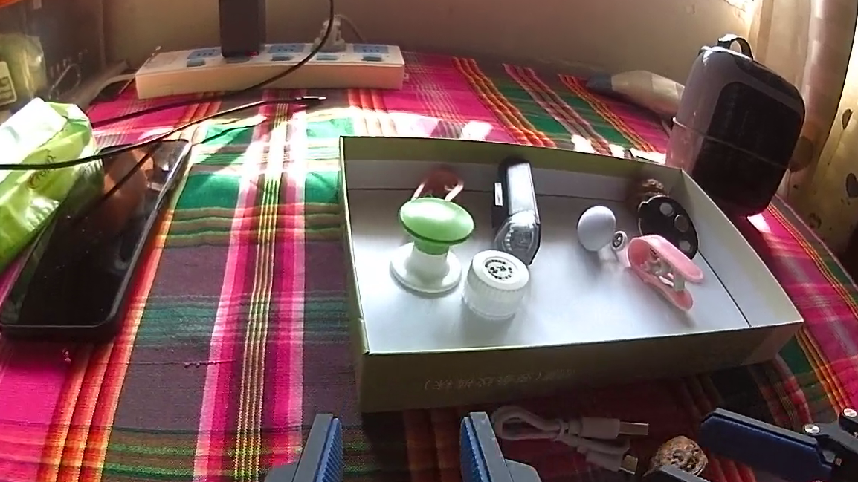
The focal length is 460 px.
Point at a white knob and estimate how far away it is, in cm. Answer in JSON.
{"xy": [497, 276], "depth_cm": 19.5}
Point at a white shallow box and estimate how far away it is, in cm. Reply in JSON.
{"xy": [592, 323], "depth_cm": 21.0}
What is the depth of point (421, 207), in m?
0.201
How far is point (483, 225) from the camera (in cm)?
24.9
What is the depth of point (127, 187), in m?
0.237
